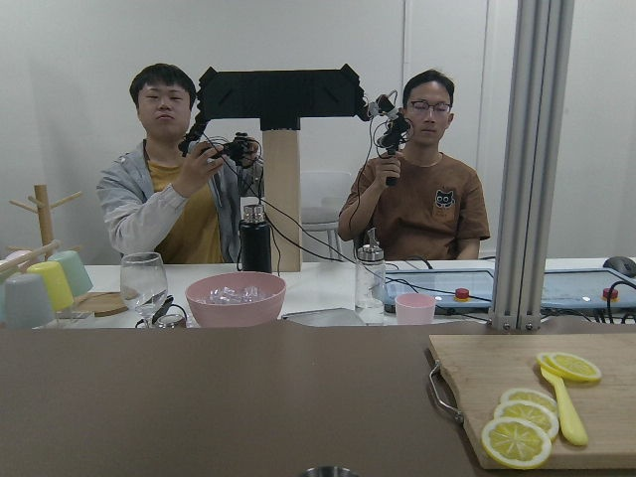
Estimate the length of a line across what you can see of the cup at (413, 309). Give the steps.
Real size ~ 6.9 cm
Opposite edges: (396, 309), (434, 309)
Apparent size = 434 - 396 = 38 px
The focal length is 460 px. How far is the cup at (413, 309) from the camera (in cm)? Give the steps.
Distance from the camera = focal length * real size / apparent size = 460 * 6.9 / 38 = 83.5 cm
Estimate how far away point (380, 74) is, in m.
2.419
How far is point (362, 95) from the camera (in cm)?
121.9
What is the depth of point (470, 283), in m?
1.091
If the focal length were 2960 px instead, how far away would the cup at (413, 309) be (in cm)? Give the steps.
Distance from the camera = focal length * real size / apparent size = 2960 * 6.9 / 38 = 537.5 cm
